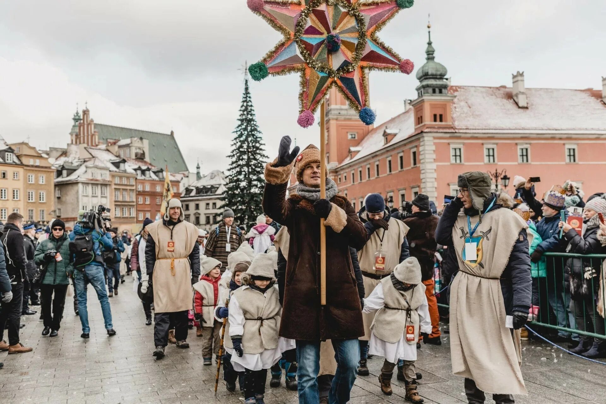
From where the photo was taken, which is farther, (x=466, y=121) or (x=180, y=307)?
(x=466, y=121)

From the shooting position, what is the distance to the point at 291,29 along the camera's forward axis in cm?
448

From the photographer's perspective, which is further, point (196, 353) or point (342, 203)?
point (196, 353)

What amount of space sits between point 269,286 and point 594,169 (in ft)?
171

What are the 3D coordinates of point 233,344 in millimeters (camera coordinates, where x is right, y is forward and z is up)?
(-682, 5117, -1392)

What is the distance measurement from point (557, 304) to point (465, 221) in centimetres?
380

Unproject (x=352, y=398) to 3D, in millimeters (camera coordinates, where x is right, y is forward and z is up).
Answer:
(501, 5328, -1998)

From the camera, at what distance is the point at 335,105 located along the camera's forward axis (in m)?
74.8

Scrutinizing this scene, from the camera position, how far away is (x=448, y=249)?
488cm

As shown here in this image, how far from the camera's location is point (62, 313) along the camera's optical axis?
1098 cm

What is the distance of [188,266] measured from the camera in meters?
8.12

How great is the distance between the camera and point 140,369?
677 centimetres

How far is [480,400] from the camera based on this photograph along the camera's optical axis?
4438 mm

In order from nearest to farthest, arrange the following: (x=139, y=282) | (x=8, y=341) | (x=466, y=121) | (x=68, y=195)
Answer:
(x=8, y=341) → (x=139, y=282) → (x=466, y=121) → (x=68, y=195)

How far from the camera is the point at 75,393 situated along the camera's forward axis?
5.77 m

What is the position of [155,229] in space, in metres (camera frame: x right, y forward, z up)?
(-2.24, 7.94, -0.41)

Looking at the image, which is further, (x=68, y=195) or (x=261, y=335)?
(x=68, y=195)

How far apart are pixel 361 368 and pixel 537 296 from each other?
326 cm

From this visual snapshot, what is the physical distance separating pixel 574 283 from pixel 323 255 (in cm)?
462

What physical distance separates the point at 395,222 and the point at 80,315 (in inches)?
228

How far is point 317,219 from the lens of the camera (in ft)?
14.0

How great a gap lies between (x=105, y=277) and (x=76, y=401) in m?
14.8

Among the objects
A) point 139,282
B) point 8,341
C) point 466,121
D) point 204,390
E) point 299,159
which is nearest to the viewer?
point 299,159
